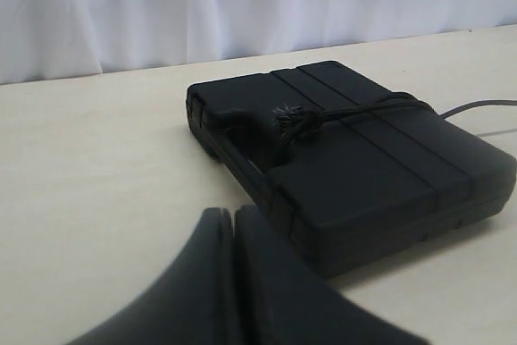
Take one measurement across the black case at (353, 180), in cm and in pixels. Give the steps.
Real size ≈ 28.9 cm
Edges: (188, 88), (445, 231)
Apparent size = √((445 − 188)² + (231 − 88)²) = 294 px
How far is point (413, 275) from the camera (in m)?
0.346
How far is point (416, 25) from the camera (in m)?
0.815
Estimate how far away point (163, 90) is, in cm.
61.5
